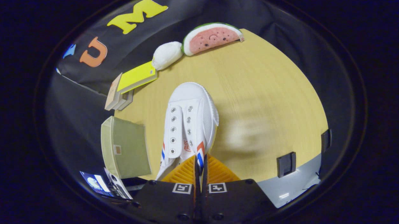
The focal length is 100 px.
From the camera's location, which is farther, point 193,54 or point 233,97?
point 193,54

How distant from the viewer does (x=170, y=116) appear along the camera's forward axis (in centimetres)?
14.3

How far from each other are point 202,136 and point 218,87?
0.23 meters

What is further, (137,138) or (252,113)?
(137,138)

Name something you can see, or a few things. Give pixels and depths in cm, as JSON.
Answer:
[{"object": "olive-green fabric storage box", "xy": [125, 149], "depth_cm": 27.3}, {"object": "yellow-covered book", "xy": [137, 76], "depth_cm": 44.1}, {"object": "white canvas shoe", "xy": [189, 119], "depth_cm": 13.8}, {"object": "white plush", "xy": [167, 54], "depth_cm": 37.4}, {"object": "wooden table", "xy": [265, 92], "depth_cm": 23.4}, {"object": "watermelon plush", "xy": [212, 37], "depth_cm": 29.7}]

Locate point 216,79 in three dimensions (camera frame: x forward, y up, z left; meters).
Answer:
(0.319, 0.121, -0.055)

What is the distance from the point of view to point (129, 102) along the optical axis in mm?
520

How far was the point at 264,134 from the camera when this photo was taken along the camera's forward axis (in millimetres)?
207

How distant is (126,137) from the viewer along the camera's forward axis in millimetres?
294

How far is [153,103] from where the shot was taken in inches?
16.98

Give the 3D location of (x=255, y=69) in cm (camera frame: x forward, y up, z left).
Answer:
(26.6, 15.8, -17.8)

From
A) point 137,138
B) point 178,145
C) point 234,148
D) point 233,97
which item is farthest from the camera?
point 137,138

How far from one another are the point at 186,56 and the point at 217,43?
0.18m

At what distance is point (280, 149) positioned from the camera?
173 mm

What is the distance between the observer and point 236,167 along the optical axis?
21.0 centimetres

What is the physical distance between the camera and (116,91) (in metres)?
0.44

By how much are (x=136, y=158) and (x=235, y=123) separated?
1.230ft

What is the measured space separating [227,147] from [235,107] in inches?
4.78
